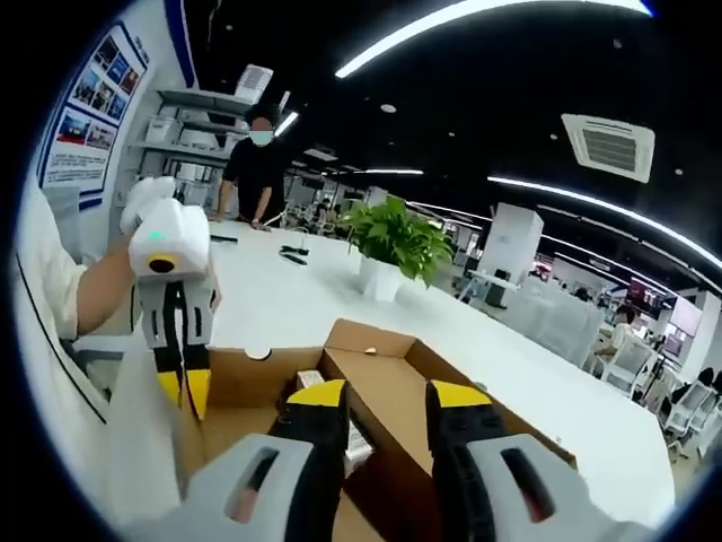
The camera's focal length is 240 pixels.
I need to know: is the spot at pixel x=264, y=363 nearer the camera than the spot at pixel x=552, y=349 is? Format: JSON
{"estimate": true}
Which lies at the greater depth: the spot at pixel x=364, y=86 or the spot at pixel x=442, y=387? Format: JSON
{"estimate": "spot at pixel x=364, y=86"}
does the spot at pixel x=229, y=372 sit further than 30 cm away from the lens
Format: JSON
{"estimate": false}
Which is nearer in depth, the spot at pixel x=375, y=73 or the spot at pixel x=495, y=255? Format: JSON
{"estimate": "spot at pixel x=375, y=73"}
